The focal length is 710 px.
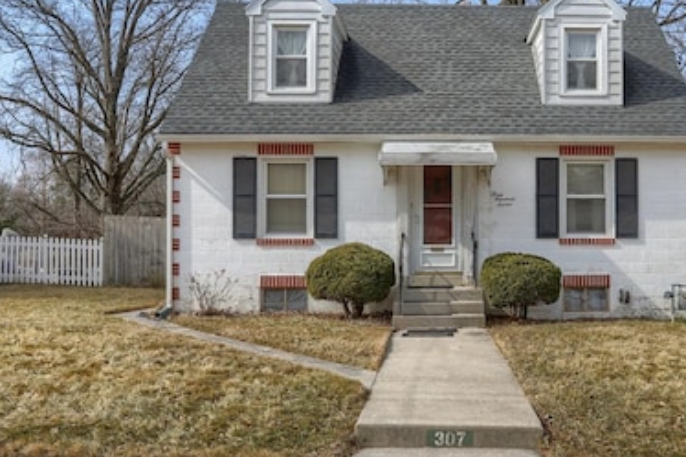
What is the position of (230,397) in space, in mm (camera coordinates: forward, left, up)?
(7141, 1073, -1626)

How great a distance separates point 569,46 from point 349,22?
4806 millimetres

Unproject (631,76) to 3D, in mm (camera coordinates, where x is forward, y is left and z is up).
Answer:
(13165, -5615, 2959)

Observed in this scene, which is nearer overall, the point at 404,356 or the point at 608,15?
the point at 404,356

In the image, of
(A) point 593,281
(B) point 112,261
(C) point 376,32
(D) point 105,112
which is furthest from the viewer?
(D) point 105,112

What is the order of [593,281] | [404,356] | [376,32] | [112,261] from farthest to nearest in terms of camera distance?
[112,261]
[376,32]
[593,281]
[404,356]

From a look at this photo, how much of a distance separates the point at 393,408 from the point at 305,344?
3.14 metres

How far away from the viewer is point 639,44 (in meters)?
13.9

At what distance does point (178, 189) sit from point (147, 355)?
4.90 meters

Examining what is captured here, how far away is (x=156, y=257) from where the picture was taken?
19.6 metres

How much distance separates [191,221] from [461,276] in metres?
4.89

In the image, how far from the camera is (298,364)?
8.38 meters

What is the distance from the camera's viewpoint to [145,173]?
27790 mm

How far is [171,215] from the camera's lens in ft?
42.4

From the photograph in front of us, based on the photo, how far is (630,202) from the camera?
12.2m

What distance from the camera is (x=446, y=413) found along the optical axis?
6.55 metres

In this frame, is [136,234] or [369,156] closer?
[369,156]

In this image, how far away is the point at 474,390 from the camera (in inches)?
292

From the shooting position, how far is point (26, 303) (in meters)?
13.8

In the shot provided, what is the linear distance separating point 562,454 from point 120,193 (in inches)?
907

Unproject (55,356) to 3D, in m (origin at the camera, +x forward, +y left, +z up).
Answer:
(8.54, 3.22, -1.44)

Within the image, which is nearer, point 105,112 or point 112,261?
point 112,261

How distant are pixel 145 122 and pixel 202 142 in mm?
14997
